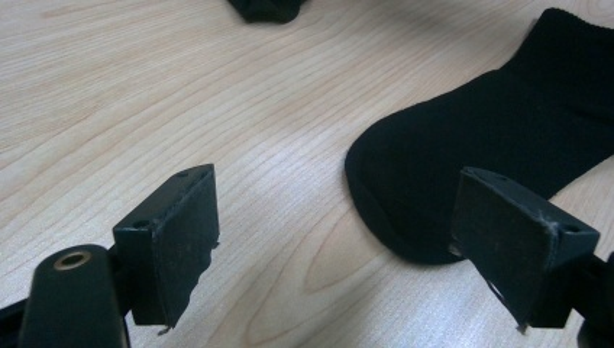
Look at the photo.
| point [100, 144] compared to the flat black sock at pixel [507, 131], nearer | Point [100, 144] |
